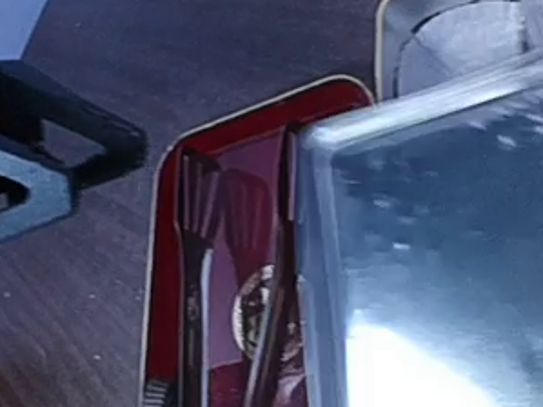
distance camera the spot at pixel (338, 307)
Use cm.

Roughly 22.0 cm.

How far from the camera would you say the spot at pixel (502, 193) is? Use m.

Close to 0.199 m.

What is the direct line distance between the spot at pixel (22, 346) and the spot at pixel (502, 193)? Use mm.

They're about 438 mm apart.

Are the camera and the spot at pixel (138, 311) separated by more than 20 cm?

Yes

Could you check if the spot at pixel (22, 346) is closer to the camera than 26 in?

Yes

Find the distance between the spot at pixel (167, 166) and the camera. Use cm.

40.6 cm.

